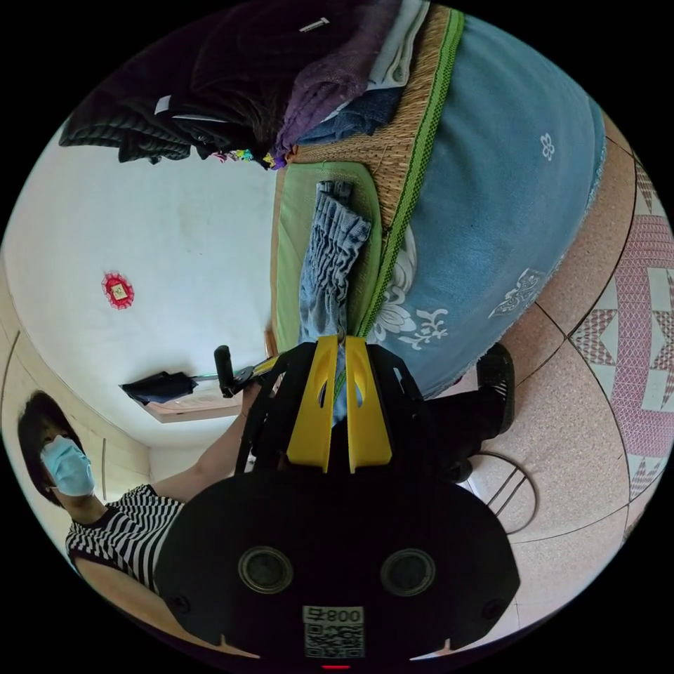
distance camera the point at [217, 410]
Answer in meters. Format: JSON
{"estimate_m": 3.20}
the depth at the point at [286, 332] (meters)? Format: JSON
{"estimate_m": 1.12}
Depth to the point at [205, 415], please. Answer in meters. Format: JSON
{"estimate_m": 3.08}
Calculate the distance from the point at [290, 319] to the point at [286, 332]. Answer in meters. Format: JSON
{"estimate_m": 0.19}
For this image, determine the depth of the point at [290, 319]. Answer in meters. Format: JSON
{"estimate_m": 0.95}
